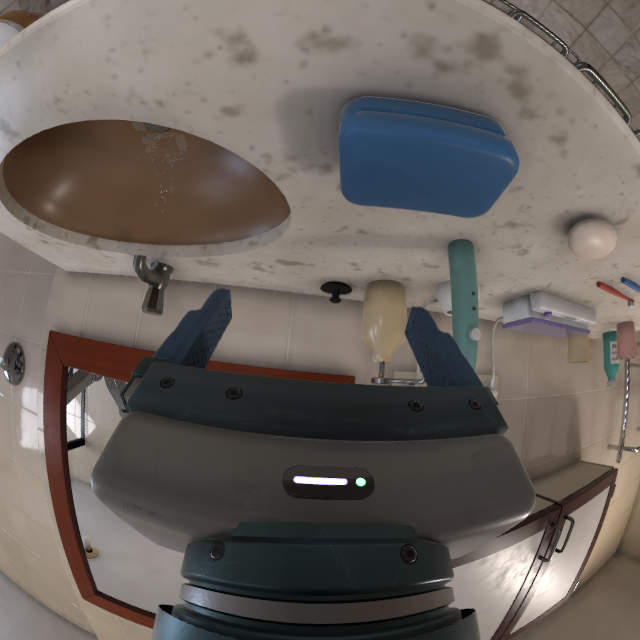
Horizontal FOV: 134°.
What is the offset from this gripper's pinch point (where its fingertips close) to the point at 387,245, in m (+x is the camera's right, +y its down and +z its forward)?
(0.075, -0.078, 0.128)

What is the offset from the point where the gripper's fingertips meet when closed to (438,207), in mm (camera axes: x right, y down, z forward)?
(75, -66, -11)

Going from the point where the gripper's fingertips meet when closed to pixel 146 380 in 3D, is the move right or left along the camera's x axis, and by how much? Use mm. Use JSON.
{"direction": "left", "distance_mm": 51}

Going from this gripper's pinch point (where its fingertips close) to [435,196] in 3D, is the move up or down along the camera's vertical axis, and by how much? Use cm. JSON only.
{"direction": "up", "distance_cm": 6.9}

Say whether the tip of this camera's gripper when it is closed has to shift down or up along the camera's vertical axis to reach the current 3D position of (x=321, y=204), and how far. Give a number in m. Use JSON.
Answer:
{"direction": "up", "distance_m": 0.098}

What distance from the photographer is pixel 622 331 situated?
397 mm

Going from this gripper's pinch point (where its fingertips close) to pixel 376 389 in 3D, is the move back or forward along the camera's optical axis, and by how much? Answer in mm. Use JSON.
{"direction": "back", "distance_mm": 87}

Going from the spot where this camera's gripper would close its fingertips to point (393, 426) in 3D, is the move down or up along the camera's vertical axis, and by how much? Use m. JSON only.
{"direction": "down", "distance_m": 0.032}

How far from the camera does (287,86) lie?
4.35 inches

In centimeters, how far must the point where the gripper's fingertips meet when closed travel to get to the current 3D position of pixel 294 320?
34.6

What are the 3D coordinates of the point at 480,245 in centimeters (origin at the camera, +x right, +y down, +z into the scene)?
(17.5, -8.1, 25.6)

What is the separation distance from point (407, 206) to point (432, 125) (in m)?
0.061

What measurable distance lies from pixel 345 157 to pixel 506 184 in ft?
0.303

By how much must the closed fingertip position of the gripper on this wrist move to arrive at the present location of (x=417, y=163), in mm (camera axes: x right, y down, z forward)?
(50, -75, -45)

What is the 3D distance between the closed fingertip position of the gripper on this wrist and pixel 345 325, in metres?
0.358

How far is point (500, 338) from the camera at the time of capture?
0.567 m

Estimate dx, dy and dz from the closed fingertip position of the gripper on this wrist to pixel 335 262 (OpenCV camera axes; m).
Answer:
(0.020, -0.071, 0.192)

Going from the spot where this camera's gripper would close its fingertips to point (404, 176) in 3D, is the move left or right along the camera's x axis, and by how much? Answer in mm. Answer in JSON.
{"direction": "right", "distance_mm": 46}

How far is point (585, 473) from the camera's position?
44.8 centimetres

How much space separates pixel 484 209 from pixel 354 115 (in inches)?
3.93
